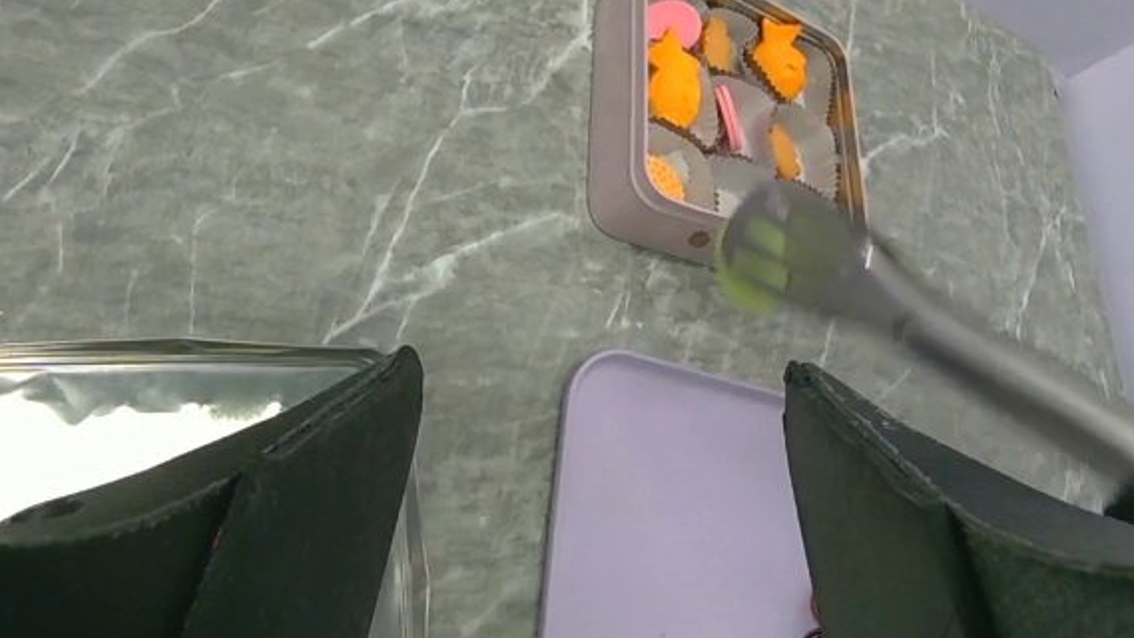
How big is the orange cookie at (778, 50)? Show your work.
Physical size: about 4.8 cm
Edges: (778, 22), (778, 92)
Size in the image = 92 - 22 = 70 px
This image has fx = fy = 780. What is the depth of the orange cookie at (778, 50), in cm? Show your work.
Depth = focal length * physical size / size in the image = 780 * 4.8 / 70 = 53.5 cm
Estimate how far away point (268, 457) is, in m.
0.093
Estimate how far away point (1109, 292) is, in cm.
84.9
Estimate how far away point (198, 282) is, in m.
0.330
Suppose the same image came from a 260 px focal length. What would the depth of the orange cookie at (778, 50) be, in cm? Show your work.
Depth = focal length * physical size / size in the image = 260 * 4.8 / 70 = 17.8 cm
